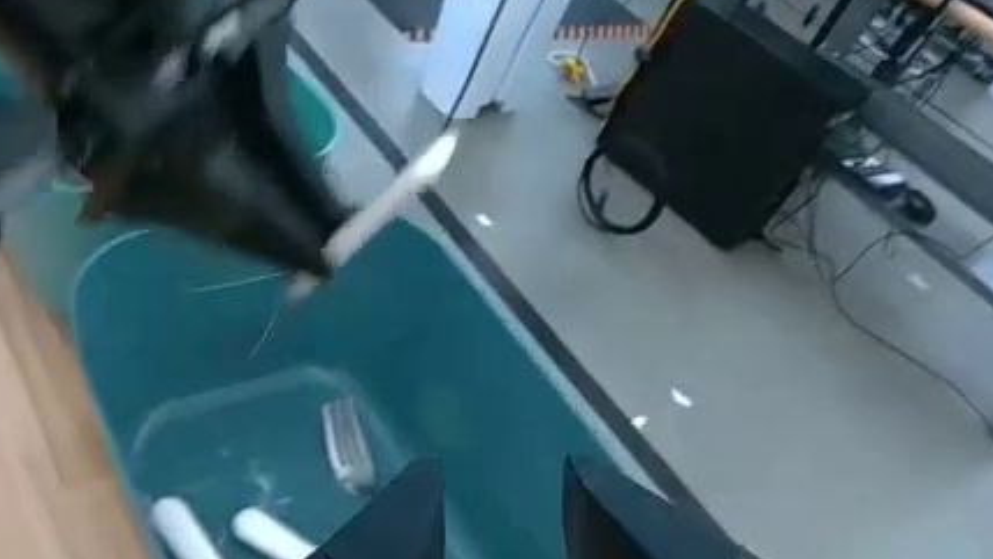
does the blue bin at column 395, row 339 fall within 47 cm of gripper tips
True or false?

true

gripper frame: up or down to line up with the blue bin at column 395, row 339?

down

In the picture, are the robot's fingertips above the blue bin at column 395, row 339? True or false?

false

